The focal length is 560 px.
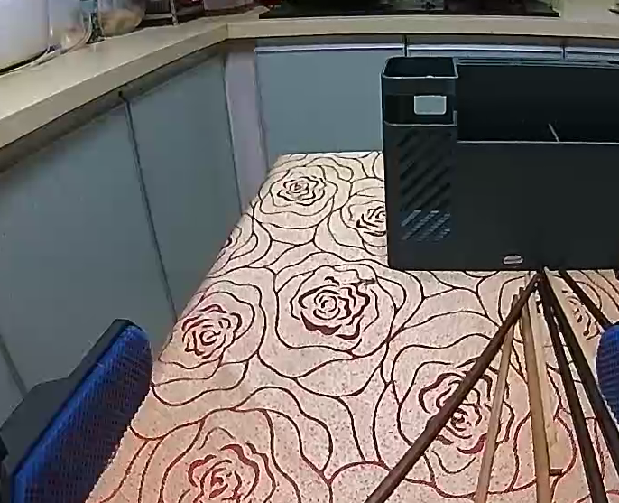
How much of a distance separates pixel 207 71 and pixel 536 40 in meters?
0.754

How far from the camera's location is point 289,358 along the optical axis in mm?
375

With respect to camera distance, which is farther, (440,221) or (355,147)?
(355,147)

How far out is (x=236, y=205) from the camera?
57.13 inches

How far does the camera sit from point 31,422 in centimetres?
8.2

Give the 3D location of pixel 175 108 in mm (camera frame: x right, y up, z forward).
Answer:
(-279, 285, 1094)

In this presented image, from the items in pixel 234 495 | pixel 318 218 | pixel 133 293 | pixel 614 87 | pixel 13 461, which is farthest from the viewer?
pixel 133 293

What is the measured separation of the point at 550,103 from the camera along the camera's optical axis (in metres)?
0.401

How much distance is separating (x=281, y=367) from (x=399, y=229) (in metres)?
0.152

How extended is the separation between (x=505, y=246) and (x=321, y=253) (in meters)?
0.160

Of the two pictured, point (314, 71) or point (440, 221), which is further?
point (314, 71)

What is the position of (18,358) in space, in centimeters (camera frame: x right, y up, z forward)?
(-40.3, -15.8, 68.8)

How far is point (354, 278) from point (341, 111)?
91.2 cm

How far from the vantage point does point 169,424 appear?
0.327 meters

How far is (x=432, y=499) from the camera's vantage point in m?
0.263

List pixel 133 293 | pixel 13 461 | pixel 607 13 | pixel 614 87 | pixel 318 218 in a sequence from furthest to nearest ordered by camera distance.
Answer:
pixel 607 13
pixel 133 293
pixel 318 218
pixel 614 87
pixel 13 461

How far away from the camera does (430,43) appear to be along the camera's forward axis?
1162mm

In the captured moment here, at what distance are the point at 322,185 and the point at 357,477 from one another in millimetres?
398

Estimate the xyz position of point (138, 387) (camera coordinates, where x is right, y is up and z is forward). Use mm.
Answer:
(-35, -29, 109)

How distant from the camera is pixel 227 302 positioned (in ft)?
1.451

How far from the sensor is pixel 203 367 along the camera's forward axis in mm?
374

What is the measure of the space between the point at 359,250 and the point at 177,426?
9.39 inches

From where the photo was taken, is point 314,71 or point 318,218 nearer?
point 318,218
